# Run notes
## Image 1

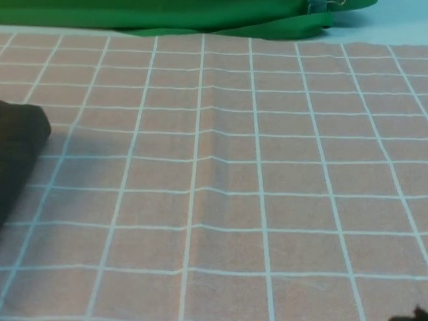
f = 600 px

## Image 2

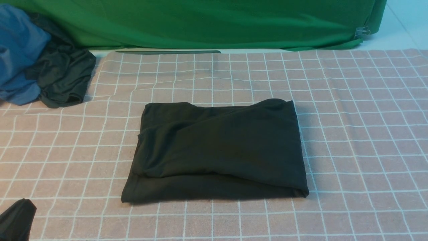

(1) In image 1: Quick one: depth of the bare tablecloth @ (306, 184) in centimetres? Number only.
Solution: 41.7
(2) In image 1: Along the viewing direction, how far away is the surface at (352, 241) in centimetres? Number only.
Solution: 36.4
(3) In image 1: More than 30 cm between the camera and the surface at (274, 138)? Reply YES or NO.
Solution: YES.
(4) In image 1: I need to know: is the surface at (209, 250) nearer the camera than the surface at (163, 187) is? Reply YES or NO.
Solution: YES.
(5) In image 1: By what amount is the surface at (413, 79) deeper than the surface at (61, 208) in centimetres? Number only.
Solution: 17.4
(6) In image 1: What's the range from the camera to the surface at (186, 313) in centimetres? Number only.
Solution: 31.3
